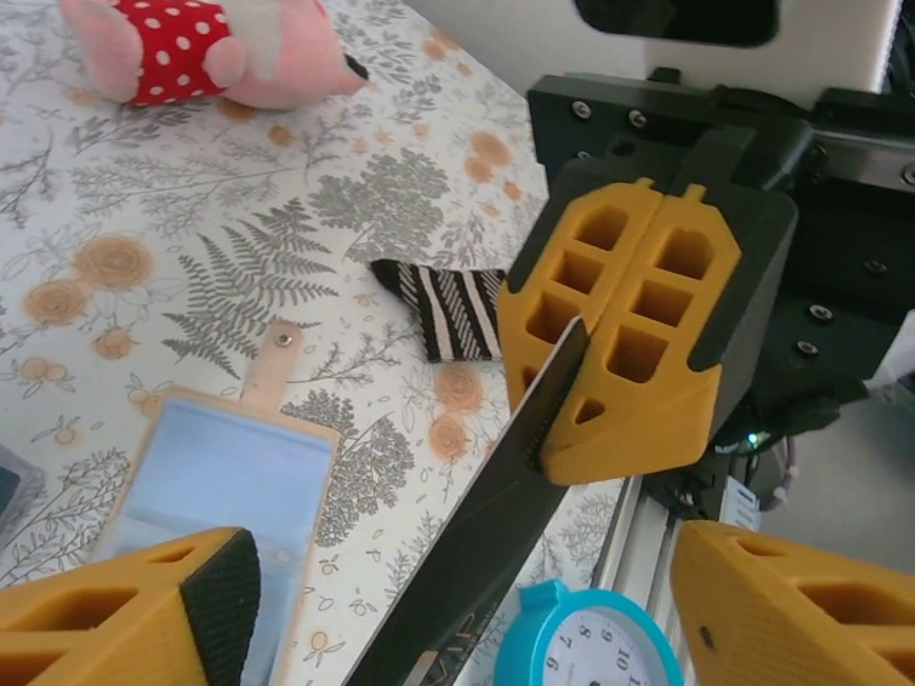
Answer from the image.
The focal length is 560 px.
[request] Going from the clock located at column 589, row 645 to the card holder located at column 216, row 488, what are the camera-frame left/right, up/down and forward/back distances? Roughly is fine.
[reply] Left 20 centimetres, then up 10 centimetres, then back 3 centimetres
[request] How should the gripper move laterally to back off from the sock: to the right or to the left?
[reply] Right
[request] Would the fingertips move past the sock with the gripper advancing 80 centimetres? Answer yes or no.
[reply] Yes
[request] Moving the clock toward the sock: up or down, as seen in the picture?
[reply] Up
